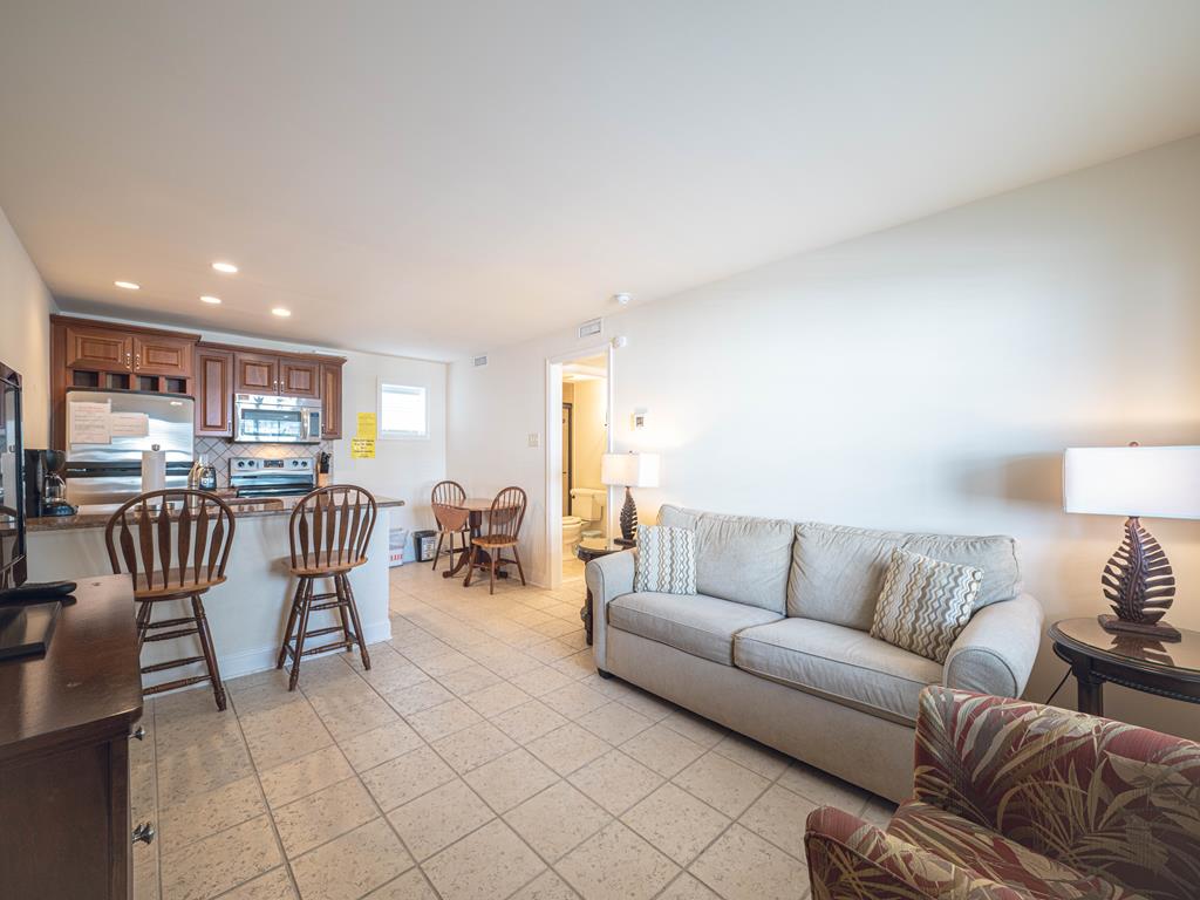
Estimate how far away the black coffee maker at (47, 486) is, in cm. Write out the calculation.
Edges: (44, 449), (44, 516)
True size ≈ 34.9 cm
Apparent size = 516 - 449 = 67 px
Focal length ≈ 500 px
Distance = focal length × true size / apparent size = 500 × 34.9 / 67 = 260.4 cm
